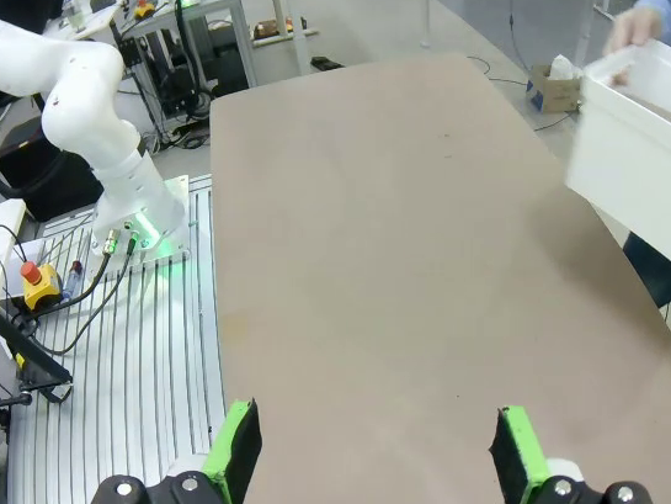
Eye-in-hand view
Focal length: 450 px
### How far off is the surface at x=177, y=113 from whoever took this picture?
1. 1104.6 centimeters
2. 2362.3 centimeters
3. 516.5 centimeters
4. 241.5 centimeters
4

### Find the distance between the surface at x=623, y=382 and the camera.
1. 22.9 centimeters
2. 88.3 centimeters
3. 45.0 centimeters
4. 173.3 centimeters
3

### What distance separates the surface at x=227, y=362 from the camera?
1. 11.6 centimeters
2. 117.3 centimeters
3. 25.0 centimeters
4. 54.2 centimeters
4

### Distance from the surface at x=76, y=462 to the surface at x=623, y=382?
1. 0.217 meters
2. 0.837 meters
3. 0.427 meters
2

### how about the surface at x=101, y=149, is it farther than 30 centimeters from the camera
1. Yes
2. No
1

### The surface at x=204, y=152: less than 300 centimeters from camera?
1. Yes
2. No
1

